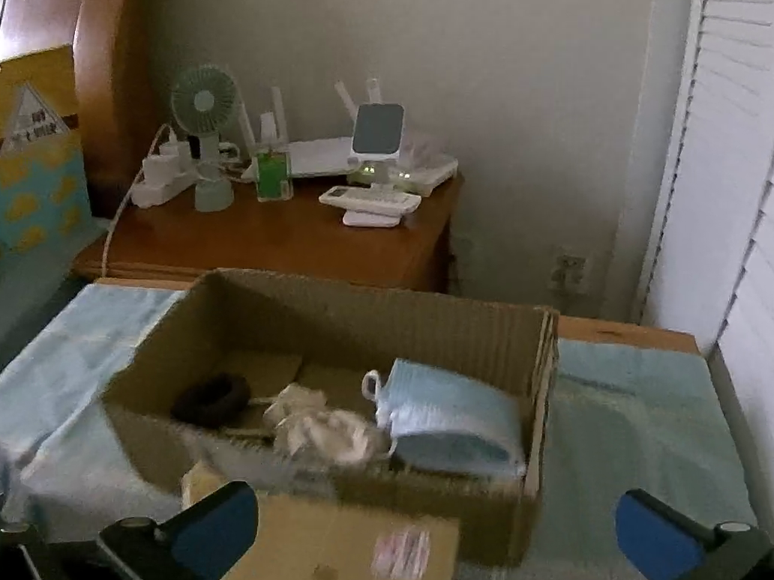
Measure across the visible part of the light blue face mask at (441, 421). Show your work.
Physical size ≈ 7.9 cm
Edge pixels: (375, 405), (520, 441)
Size in pixels = sqrt((520 - 375)^2 + (441 - 405)^2) = 149 px
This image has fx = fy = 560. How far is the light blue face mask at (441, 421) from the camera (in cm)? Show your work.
Depth = focal length * physical size / size in pixels = 560 * 7.9 / 149 = 29.7 cm
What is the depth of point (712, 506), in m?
0.283
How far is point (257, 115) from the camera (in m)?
0.876
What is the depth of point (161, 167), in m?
0.744
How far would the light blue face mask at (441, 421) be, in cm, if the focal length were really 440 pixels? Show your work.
Depth = focal length * physical size / size in pixels = 440 * 7.9 / 149 = 23.3 cm
